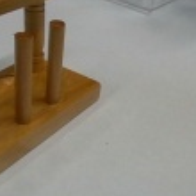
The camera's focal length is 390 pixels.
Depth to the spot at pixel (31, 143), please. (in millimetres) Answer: Roughly 240 millimetres.
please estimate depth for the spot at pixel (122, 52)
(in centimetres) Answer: Approximately 37.7 centimetres.
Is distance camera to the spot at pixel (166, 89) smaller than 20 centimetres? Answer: no
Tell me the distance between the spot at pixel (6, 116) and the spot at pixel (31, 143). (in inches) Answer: My estimate is 1.0 inches.
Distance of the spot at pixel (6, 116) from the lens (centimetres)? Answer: 24.6 centimetres.
